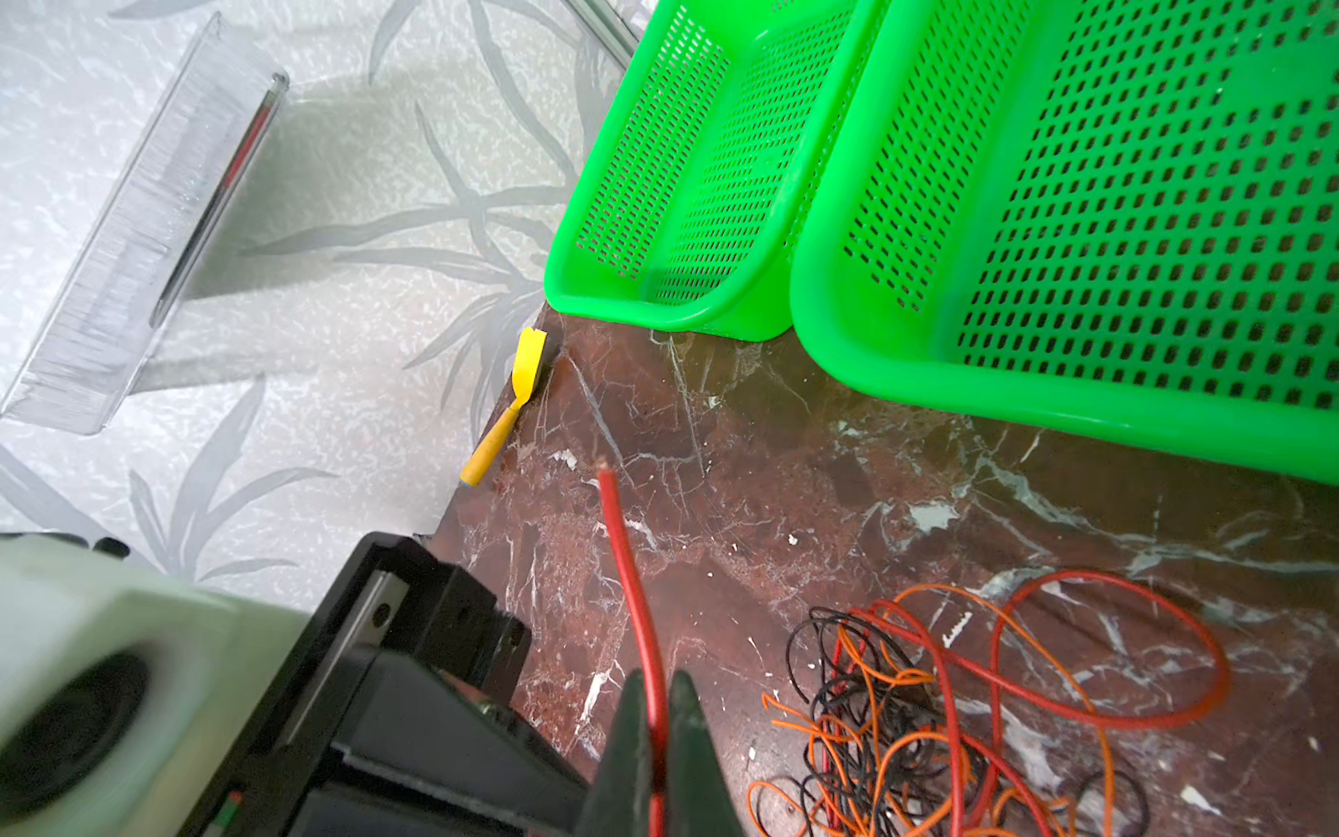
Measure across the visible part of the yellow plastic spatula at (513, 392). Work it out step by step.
Real size ≈ 19.6 cm
Opposite edges: (474, 485), (541, 330)
Apparent size = √((541 − 474)² + (485 − 330)²) = 169 px
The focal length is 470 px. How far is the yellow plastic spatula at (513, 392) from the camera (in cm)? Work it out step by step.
Depth = focal length × real size / apparent size = 470 × 19.6 / 169 = 54.5 cm
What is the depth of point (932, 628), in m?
0.23
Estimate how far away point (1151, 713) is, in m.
0.17
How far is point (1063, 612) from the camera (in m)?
0.20
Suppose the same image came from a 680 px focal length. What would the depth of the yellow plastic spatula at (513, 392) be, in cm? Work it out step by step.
Depth = focal length × real size / apparent size = 680 × 19.6 / 169 = 78.9 cm
